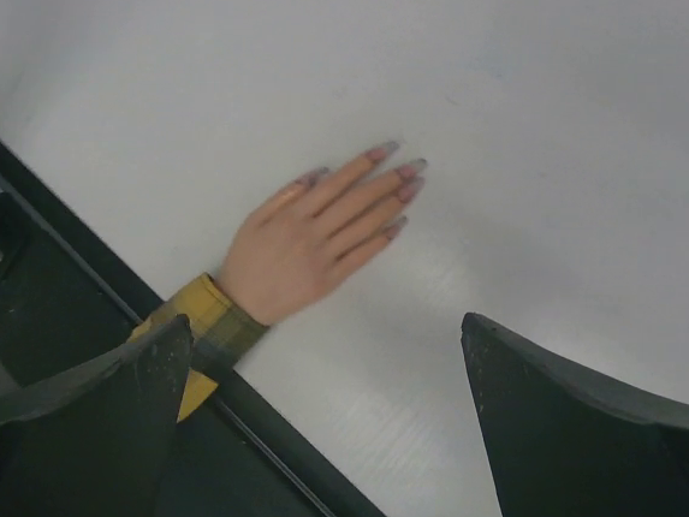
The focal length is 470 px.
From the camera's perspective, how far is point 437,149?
1.138ft

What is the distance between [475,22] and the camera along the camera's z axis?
34.7 cm

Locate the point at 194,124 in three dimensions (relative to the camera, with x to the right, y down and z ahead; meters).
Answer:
(-0.132, -0.117, 0.410)

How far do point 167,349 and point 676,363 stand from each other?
0.31 m

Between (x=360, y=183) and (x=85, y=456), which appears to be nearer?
(x=85, y=456)

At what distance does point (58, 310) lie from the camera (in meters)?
0.43

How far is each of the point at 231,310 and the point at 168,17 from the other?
28.4cm

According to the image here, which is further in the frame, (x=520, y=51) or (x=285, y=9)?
(x=285, y=9)

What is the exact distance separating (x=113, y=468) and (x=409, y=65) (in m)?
0.34

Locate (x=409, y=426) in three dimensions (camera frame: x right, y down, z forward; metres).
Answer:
(0.047, 0.121, 0.336)

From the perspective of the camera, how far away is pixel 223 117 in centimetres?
40.2

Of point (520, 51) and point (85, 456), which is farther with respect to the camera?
point (520, 51)

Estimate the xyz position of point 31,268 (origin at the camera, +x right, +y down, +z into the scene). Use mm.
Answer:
(-305, 10, 444)

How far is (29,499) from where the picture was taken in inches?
2.65

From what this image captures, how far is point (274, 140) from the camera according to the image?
386 mm

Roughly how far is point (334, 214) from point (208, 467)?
0.747ft

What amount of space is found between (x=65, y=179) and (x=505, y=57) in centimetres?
40.8

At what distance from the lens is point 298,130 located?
0.38 meters

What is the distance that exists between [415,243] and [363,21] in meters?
0.18

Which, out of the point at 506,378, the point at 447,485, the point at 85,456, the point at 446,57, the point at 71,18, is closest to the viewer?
the point at 85,456

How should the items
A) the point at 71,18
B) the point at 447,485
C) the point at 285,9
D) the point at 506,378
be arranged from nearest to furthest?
the point at 506,378
the point at 447,485
the point at 285,9
the point at 71,18

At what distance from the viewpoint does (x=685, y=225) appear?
0.30m

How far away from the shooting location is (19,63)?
1.570 ft
